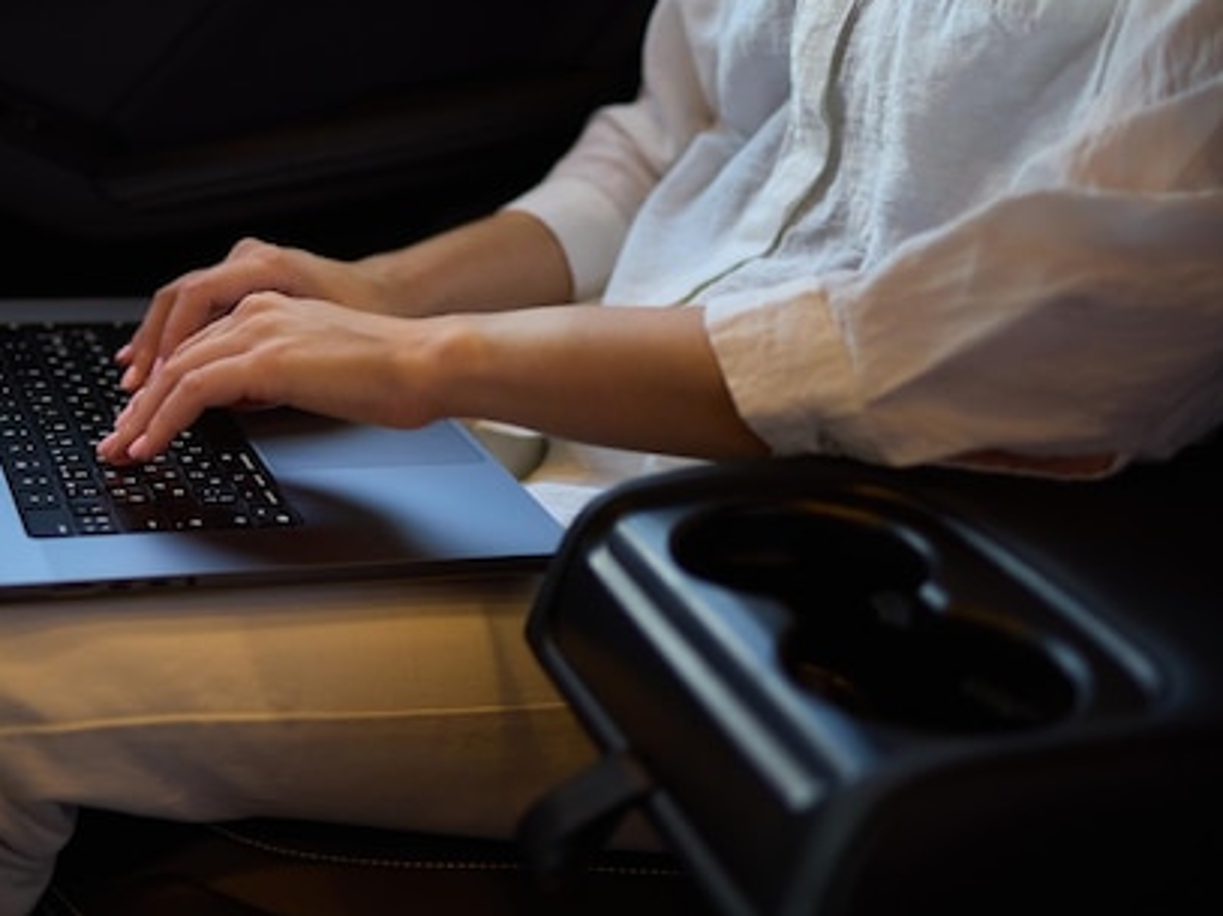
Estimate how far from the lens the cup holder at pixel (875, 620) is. Approximately 120.7cm.
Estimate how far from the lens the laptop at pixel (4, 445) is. Approximately 146.0cm.
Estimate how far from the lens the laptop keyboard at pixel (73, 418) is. Approximately 150.3cm.
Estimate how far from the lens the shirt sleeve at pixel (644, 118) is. Approximately 167.1cm.
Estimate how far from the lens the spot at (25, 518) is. Approximately 137.7cm.
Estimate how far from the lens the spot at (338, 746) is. Approximately 132.0cm.
